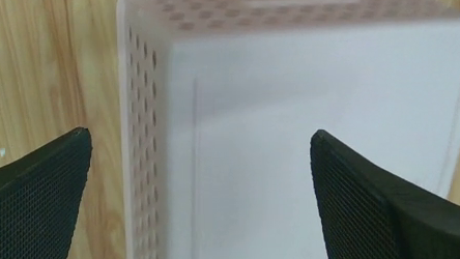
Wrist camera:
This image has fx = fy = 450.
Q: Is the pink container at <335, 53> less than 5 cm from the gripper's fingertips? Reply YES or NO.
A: NO.
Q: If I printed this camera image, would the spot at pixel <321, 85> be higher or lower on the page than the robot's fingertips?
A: Higher.
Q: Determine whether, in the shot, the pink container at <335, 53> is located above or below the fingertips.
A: Above.
